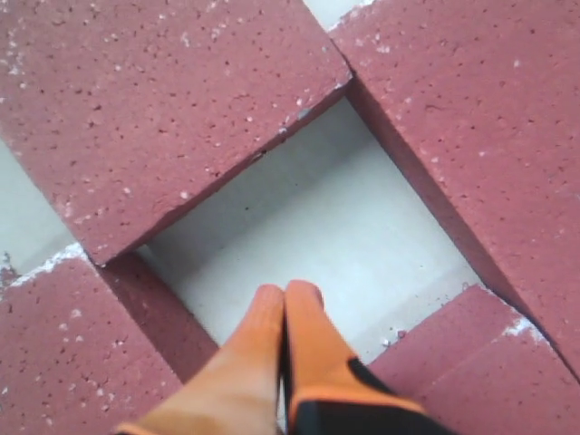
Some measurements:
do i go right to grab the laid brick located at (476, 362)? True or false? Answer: True.
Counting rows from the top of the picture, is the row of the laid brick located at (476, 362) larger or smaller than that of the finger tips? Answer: Larger.
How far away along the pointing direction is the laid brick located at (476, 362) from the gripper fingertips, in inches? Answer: 1.3 in.
